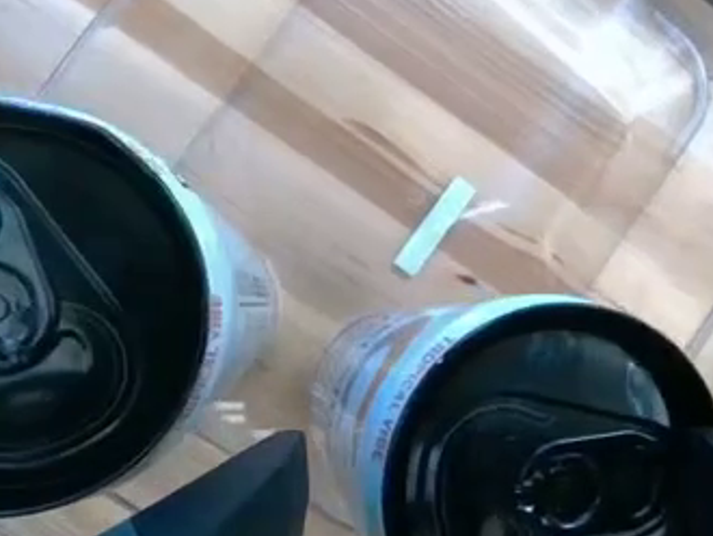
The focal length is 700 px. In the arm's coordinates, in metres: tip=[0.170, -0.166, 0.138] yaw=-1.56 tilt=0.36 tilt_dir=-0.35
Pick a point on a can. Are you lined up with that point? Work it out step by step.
Can: at (9, 301)
Spot straight below the gripper: (510, 456)
Gap right in the image ≈ -0.069 m
Gap up in the image ≈ 0.024 m
Image right, in the arm's axes = (cos(yaw), sin(yaw)) = (cos(-1.56), sin(-1.56)) = (0.011, -1.000)
Image up, in the arm's axes = (-sin(yaw), cos(yaw)) = (1.000, 0.011)
Move = gap right * image right + gap up * image up = -0.069 * (0.011, -1.000) + 0.024 * (1.000, 0.011) = (0.023, 0.069) m
Target = tip + move = (0.170, -0.166) + (0.023, 0.069) = (0.193, -0.097) m
Length of the move = sqrt(0.023^2 + 0.069^2) = 0.073 m
Lined up (within 0.02 m)? 0.073 >= 0.02, so no
